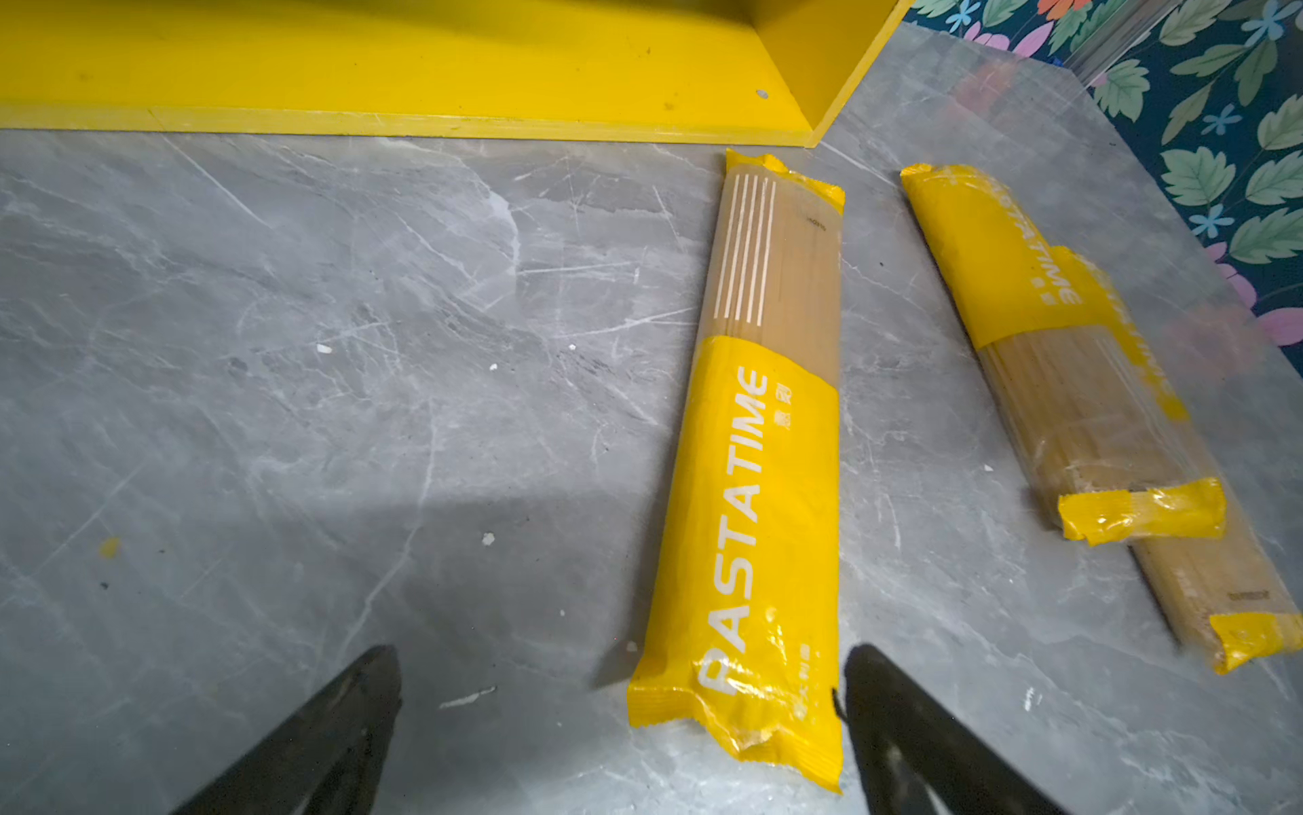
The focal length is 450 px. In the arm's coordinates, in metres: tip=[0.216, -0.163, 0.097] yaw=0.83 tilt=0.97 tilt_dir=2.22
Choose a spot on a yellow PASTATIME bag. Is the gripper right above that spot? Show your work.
Yellow PASTATIME bag: at (740, 657)
Spot straight below the gripper: (556, 673)
Gap right in the picture ≈ 0.062 m
Gap up in the picture ≈ 0.004 m
Picture right, in the arm's axes = (cos(yaw), sin(yaw)) = (cos(0.83), sin(0.83)) = (0.675, 0.738)
Picture up, in the arm's axes = (-sin(yaw), cos(yaw)) = (-0.738, 0.675)
Move = gap right × picture right + gap up × picture up = 0.062 × (0.675, 0.738) + 0.004 × (-0.738, 0.675) = (0.039, 0.048) m
New position = tip + move = (0.216, -0.163) + (0.039, 0.048) = (0.255, -0.115) m
Length of the move = √(0.039² + 0.048²) = 0.062 m
Lined up (within 0.02 m)? 0.062 ≥ 0.02, so no
